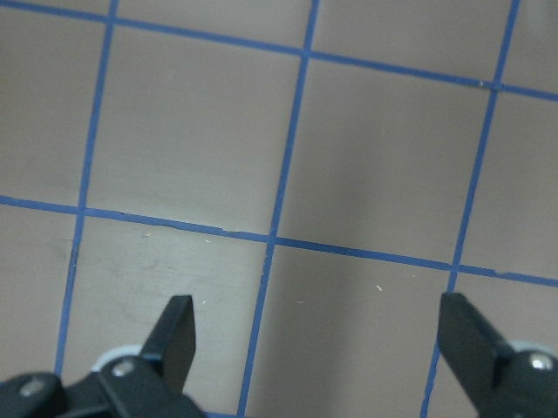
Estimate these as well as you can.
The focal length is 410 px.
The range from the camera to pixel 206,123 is fifty centimetres.
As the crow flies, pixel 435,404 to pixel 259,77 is forty-eight centimetres.
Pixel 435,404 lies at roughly fifty-four centimetres from the camera.
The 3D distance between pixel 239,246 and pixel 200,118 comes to seventeen centimetres.
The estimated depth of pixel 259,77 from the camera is fifty centimetres.
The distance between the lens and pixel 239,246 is fifty-two centimetres.
